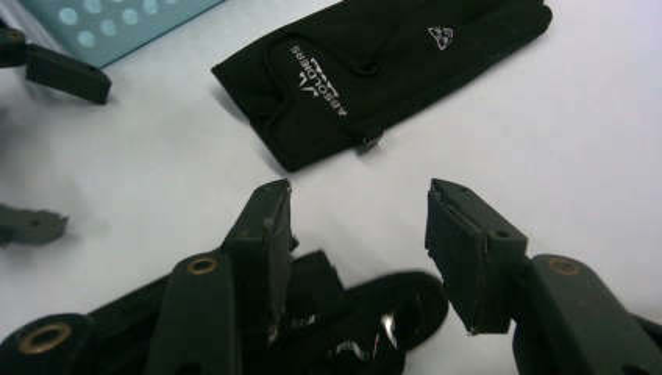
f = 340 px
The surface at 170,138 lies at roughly 19.7 centimetres from the camera.
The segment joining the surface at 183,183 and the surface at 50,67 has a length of 10.1 centimetres.
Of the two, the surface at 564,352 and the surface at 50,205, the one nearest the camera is the surface at 564,352.
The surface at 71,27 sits 20.1 centimetres from the camera.
